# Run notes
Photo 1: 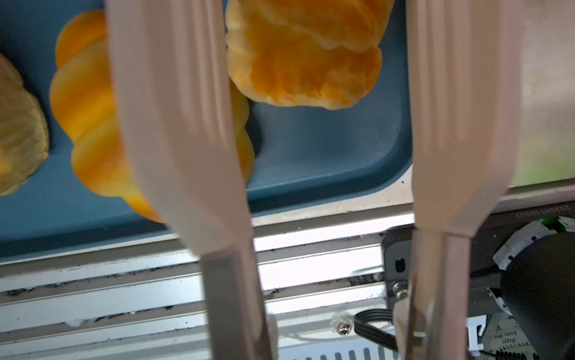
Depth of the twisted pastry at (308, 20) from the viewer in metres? 0.091 m
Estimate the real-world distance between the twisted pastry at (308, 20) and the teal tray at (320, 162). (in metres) 0.080 m
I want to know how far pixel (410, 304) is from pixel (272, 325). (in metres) 0.049 m
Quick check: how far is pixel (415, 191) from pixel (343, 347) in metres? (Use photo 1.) 0.183 m
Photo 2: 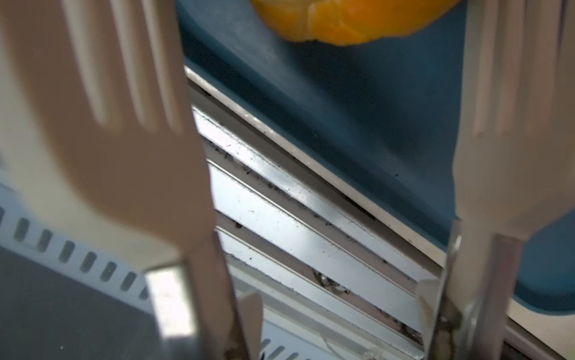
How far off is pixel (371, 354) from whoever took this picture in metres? 0.193 m
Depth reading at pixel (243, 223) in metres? 0.162 m
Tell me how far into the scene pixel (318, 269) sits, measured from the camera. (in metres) 0.170 m
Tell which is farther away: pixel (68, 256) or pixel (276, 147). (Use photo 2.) pixel (68, 256)
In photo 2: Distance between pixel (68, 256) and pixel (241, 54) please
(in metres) 0.145 m
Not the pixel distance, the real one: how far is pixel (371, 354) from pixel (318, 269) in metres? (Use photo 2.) 0.074 m
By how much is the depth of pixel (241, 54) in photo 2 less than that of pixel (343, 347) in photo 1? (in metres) 0.102 m
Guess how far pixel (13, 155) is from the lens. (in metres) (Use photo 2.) 0.050 m
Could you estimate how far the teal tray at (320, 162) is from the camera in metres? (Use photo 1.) 0.160 m
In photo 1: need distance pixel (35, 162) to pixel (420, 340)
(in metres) 0.183 m
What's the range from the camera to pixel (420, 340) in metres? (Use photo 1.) 0.058 m
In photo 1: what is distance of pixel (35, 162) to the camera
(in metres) 0.166 m
